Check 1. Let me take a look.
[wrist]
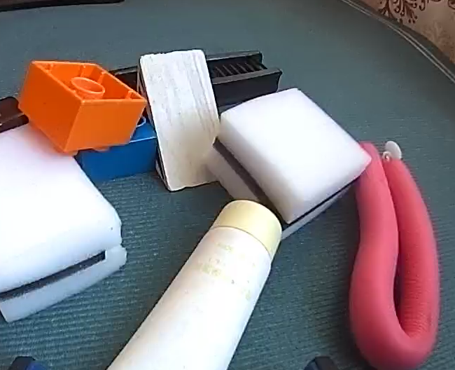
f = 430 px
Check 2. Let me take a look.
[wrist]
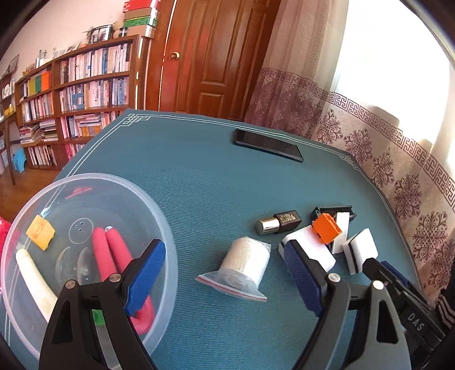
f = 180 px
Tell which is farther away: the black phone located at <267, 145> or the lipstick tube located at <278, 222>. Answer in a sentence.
Given the black phone located at <267, 145> and the lipstick tube located at <278, 222>, the farther one from the lens is the black phone.

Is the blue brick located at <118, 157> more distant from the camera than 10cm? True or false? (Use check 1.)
true

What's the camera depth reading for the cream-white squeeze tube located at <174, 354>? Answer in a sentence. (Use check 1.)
The estimated depth of the cream-white squeeze tube located at <174, 354> from the camera is 10.4cm.

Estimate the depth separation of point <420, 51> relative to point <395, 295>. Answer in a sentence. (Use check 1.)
The range offset of point <420, 51> beyond point <395, 295> is 22.9cm.

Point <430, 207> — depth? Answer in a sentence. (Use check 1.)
As far as I can tell, point <430, 207> is 20.0cm from the camera.

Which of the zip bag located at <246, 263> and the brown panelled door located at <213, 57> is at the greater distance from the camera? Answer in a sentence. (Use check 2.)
Of the zip bag located at <246, 263> and the brown panelled door located at <213, 57>, the one with the larger depth is the brown panelled door.

